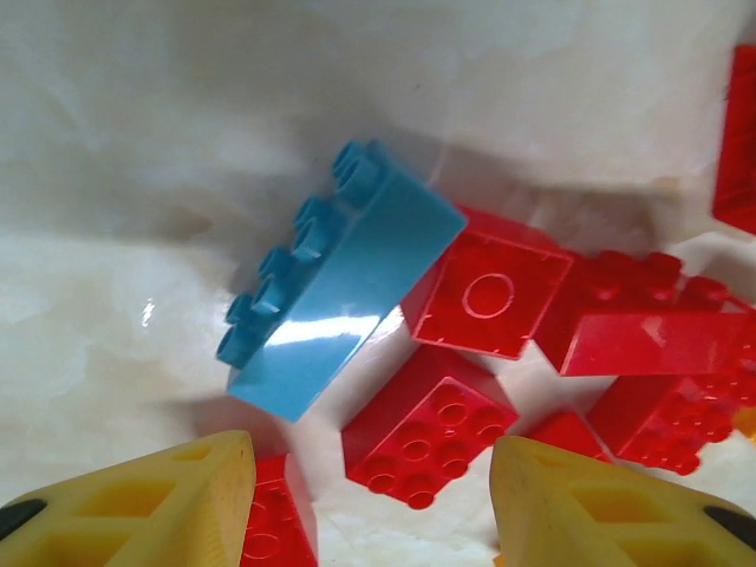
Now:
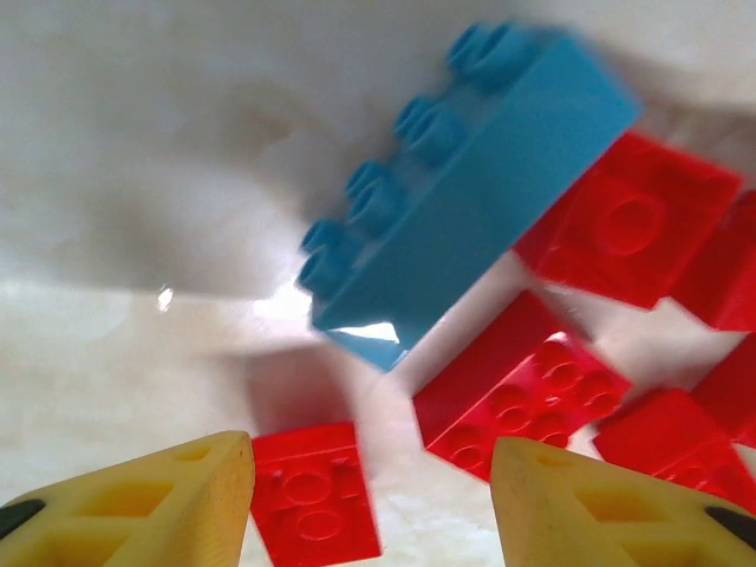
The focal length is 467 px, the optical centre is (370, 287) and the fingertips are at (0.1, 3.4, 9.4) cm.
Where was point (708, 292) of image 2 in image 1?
[557, 345]
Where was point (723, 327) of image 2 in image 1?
[568, 374]
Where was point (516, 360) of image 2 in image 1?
[417, 400]
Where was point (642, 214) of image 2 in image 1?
[497, 285]
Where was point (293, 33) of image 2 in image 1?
[208, 151]
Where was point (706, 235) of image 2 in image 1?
[553, 300]
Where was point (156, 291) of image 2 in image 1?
[109, 352]
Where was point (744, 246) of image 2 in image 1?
[579, 310]
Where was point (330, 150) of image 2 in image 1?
[246, 235]
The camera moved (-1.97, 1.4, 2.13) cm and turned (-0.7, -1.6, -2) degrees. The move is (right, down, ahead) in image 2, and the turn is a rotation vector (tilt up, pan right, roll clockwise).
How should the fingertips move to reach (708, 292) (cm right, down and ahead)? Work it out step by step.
In image 1: (557, 345)
Lens distortion: small
Corrected for the turn = (557, 345) rotated by (0.7, 1.6, 2) degrees = (570, 347)
Parallax in x = 570 − 708 = -138 px
Pixels from centre = 570 − 370 = 200 px
Depth = (focal length × move right − pixels from centre × move ahead) ÷ parallax = (467 × (-1.97) − 200 × 2.13) ÷ (-138) = (-919.99 − 426) ÷ (-138) = -1345.99 ÷ (-138) = 9.8 cm
Right of the camera = (x − centre x) × depth ÷ focal length = (708 − 370) × 9.8 ÷ 467 = 7.1 cm
Down from the camera = (y − centre y) × depth ÷ focal length = (292 − 287) × 9.8 ÷ 467 = 0.1 cm
Offset = (right, down, depth) − fingertips = (7.1, 0.1, 9.8) − (0.1, 3.4, 9.4) = (7.0, -3.3, 0.4) cm
Would the fingertips close on that exact spot? no
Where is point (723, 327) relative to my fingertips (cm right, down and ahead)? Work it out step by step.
In image 1: (568, 374)
Lens distortion: small
Corrected for the turn = (568, 374) rotated by (0.7, 1.6, 2) degrees = (580, 376)
Parallax in x = 580 − 723 = -143 px
Pixels from centre = 580 − 370 = 210 px
Depth = (focal length × move right − pixels from centre × move ahead) ÷ parallax = (467 × (-1.97) − 210 × 2.13) ÷ (-143) = (-919.99 − 447.3) ÷ (-143) = -1367.29 ÷ (-143) = 9.6 cm
Right of the camera ≈ 7.4 cm
Down from the camera ≈ 0.8 cm
Offset = (right, down, depth) − fingertips = (7.4, 0.8, 9.6) − (0.1, 3.4, 9.4) = (7.3, -2.6, 0.2) cm
Would the fingertips close on that exact spot? no
